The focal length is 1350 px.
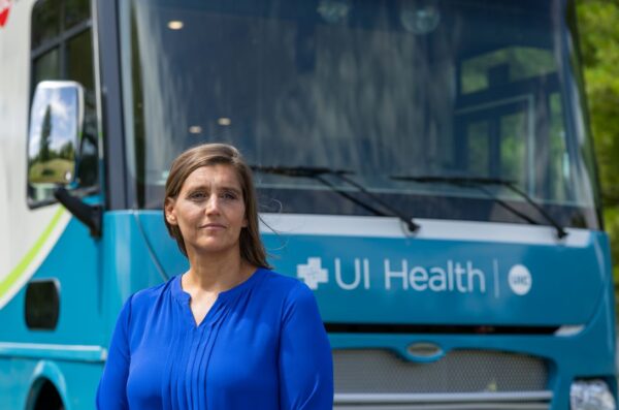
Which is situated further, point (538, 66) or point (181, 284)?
point (538, 66)

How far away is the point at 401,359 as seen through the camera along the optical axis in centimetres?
599

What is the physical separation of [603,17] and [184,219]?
13529 millimetres

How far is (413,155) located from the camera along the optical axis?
624cm

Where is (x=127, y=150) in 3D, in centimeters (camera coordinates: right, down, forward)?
(-78, -23, 577)

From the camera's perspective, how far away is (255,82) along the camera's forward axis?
19.9 feet

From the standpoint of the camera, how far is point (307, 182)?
595 cm

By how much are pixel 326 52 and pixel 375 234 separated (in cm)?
90

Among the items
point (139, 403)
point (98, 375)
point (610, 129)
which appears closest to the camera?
point (139, 403)

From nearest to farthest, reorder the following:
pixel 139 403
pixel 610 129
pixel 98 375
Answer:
pixel 139 403, pixel 98 375, pixel 610 129

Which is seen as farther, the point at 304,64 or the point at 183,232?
the point at 304,64

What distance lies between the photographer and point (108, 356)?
3.34 metres

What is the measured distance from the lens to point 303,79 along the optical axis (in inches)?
242

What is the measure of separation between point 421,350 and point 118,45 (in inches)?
74.9

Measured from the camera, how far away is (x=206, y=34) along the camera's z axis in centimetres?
601

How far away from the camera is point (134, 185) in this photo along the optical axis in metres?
5.71

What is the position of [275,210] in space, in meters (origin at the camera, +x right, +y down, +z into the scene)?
(-0.14, 0.02, 5.77)

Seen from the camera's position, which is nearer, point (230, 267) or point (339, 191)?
point (230, 267)

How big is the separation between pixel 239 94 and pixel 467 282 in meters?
1.34

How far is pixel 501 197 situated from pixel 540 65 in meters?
0.79

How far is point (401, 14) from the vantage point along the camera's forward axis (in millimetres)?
6422

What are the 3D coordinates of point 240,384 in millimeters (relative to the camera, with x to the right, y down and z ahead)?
(-158, 412, 3094)

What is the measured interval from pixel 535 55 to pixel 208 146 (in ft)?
12.2
